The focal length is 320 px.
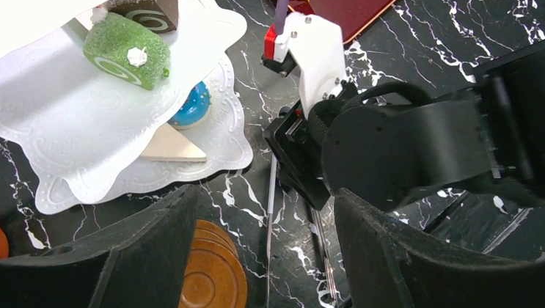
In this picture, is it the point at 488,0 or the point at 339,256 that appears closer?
the point at 339,256

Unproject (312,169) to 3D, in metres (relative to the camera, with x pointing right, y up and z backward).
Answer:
(0.034, -0.013, -0.275)

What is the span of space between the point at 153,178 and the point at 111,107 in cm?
12.6

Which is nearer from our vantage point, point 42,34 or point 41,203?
point 42,34

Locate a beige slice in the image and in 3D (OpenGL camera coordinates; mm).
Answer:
[171, 146], at (-111, 8, -346)

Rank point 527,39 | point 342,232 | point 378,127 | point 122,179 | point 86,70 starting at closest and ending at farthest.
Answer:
point 342,232, point 378,127, point 86,70, point 122,179, point 527,39

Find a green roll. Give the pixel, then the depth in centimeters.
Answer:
(126,48), 22.0 centimeters

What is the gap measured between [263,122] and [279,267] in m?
0.18

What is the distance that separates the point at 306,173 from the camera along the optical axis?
278mm

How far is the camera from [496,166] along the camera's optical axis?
0.16 m

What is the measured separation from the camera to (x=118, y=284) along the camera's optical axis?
7.3 centimetres

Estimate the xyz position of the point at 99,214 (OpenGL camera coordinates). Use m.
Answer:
(-0.204, -0.071, -0.370)

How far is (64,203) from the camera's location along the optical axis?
0.35m

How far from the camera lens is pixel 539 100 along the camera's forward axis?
0.15m

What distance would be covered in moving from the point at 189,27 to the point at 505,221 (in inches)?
17.86

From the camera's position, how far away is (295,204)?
15.53 inches

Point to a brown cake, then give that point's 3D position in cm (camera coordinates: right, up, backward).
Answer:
[143, 4], at (-9.1, 10.6, -22.2)

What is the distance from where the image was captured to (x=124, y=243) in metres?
0.08

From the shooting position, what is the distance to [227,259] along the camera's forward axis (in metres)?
0.34

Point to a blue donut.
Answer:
[192,106]

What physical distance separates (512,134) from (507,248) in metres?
0.34
